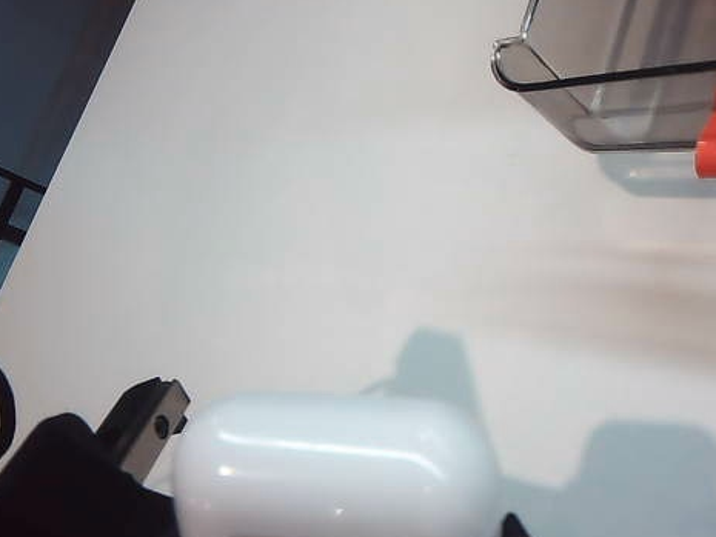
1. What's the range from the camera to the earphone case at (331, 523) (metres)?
0.085
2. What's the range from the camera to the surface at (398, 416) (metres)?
0.092
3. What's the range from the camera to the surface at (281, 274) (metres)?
0.394
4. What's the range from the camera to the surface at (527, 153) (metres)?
0.301
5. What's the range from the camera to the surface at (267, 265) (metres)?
0.407
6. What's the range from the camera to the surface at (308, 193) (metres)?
0.405
